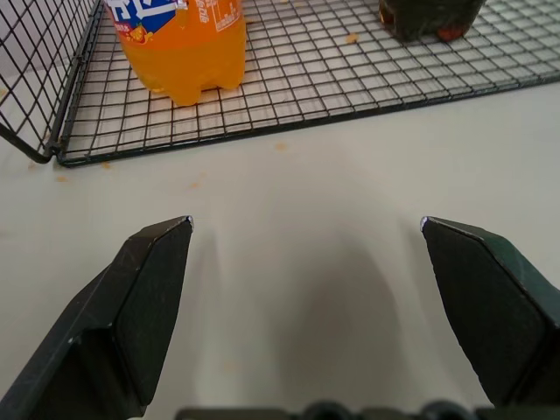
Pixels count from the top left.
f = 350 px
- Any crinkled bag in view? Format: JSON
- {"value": false}
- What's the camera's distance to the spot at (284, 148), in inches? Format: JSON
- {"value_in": 6.3}
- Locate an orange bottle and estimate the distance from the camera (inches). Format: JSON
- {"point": [183, 43], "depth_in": 6.2}
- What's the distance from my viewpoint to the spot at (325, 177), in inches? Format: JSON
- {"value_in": 5.8}
